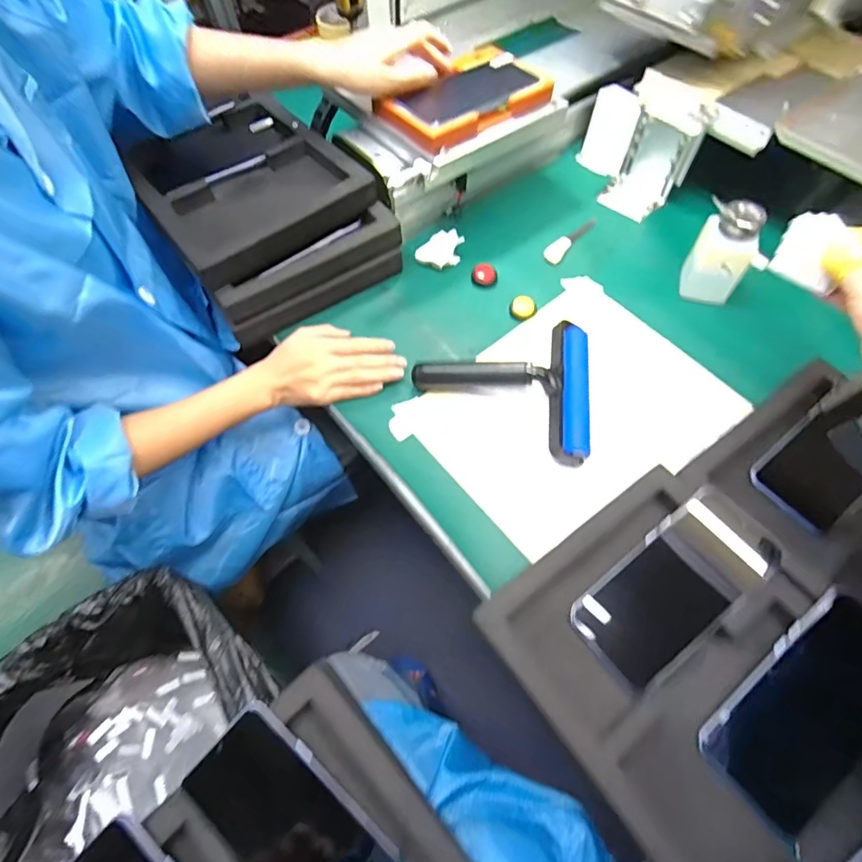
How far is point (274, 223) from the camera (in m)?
0.54
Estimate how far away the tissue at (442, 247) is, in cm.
61.0
